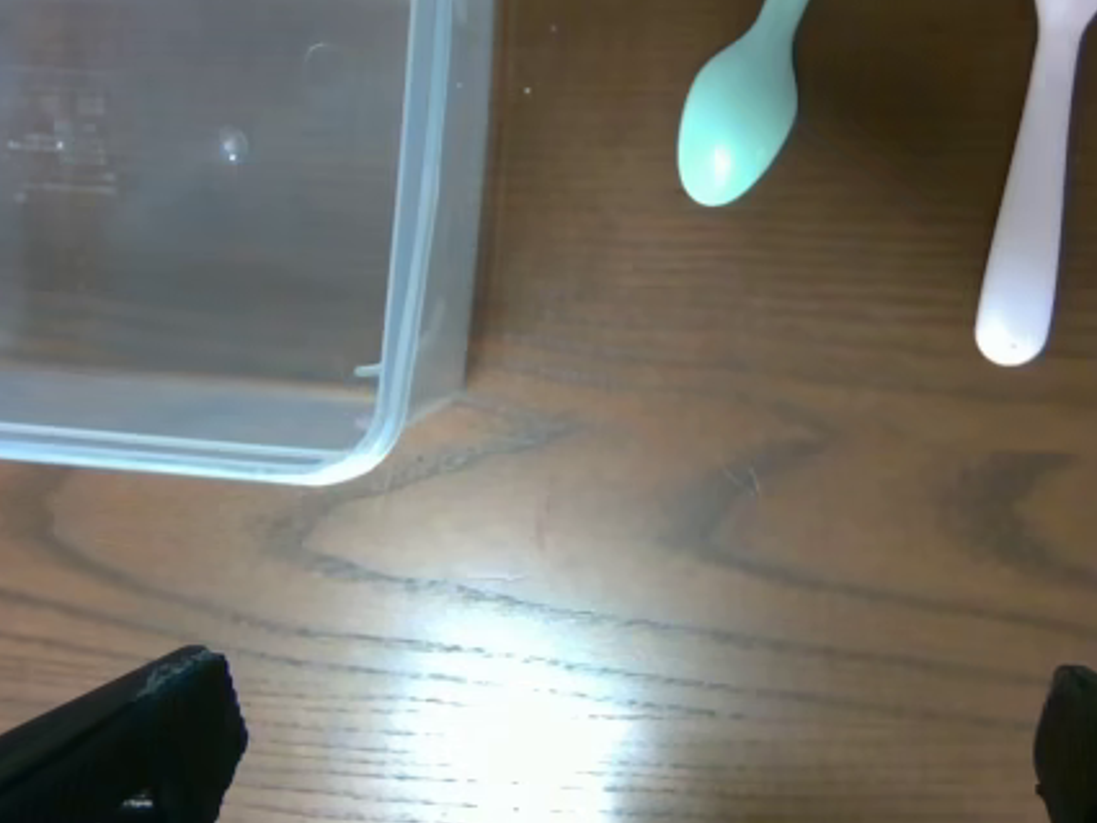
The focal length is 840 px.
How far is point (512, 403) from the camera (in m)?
0.279
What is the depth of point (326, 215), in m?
0.278
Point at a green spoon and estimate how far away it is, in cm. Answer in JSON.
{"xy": [744, 91], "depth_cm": 25.5}
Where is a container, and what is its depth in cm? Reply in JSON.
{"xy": [148, 148], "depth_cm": 28.0}
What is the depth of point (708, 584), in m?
0.280
